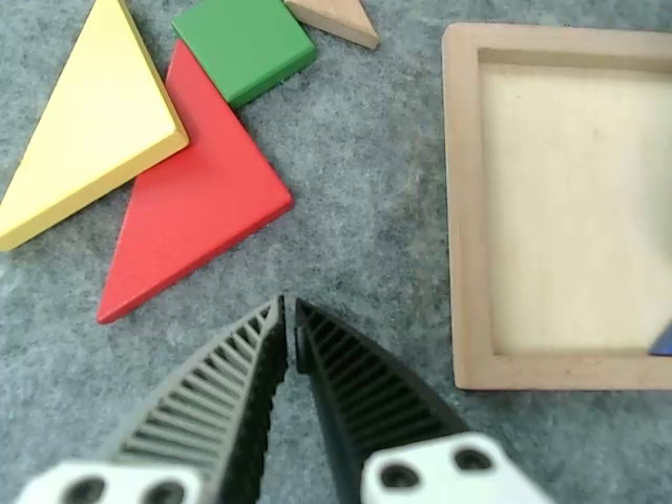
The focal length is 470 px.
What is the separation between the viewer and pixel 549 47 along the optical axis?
0.167 meters

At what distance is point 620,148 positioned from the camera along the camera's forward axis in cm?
16.6

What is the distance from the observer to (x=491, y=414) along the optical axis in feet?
0.480

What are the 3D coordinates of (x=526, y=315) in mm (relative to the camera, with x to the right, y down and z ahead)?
(62, 20, 153)

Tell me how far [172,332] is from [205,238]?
0.099 feet

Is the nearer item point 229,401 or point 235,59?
point 229,401

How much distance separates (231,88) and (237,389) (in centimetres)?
10.0

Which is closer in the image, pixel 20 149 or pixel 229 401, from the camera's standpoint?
pixel 229 401

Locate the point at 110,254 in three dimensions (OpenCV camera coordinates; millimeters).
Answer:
(-70, 0, 149)

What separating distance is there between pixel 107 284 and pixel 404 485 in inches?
4.20

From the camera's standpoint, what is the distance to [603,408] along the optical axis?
0.149 metres

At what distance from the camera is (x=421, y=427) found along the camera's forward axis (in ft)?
0.284

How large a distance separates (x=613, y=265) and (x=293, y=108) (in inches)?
4.69

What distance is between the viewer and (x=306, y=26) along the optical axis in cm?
17.0

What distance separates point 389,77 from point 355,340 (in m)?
0.098

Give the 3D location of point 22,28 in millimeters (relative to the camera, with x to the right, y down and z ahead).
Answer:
(-107, -77, 162)

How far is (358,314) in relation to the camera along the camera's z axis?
0.150 meters

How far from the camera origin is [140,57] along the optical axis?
0.146 meters

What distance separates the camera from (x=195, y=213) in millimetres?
144

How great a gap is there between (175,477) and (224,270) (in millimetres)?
85
